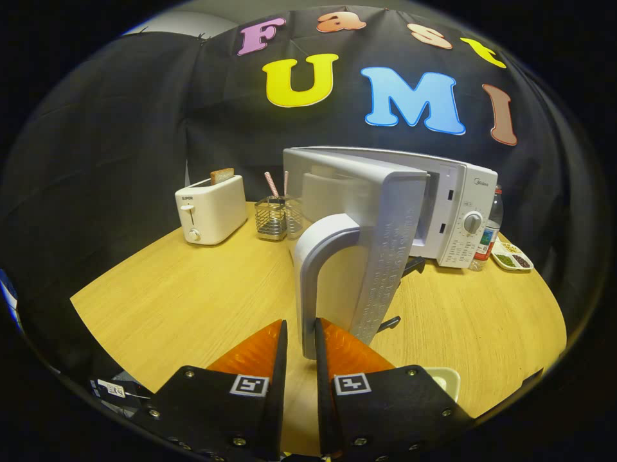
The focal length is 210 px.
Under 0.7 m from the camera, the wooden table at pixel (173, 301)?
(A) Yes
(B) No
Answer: A
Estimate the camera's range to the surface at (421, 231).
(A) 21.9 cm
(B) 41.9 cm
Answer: B
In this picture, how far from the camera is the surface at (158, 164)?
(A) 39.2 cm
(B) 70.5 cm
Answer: B
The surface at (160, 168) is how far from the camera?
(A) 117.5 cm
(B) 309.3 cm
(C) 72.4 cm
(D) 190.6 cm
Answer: C
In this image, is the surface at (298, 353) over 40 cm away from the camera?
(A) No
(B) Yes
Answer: A
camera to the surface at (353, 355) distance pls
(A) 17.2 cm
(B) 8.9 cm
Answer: B
